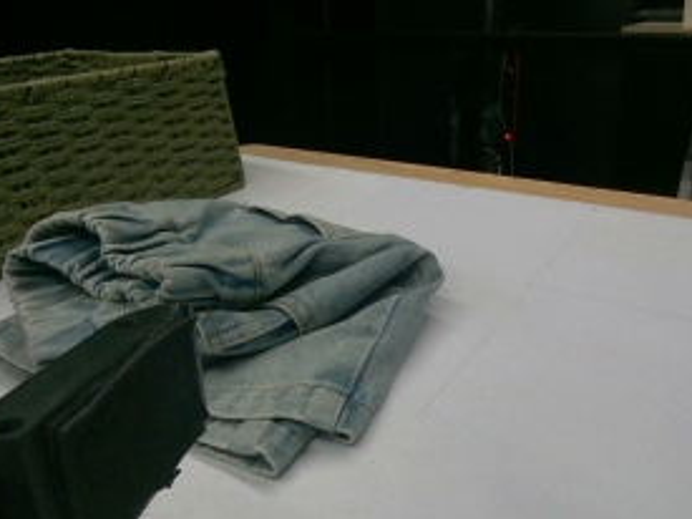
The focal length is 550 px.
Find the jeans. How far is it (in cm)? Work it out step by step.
Location: (308, 290)
Edges: (25, 235), (391, 380)
Span in pixels = √((391 - 25)² + (380 - 235)²) = 394 px
True span ≈ 19.9 cm
Depth = focal length × true span / span in pixels = 550 × 19.9 / 394 = 27.8 cm
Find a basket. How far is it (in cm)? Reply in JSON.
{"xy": [33, 134], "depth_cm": 37.2}
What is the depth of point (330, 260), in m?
0.29
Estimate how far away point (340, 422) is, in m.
0.22
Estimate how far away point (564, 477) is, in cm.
20.8
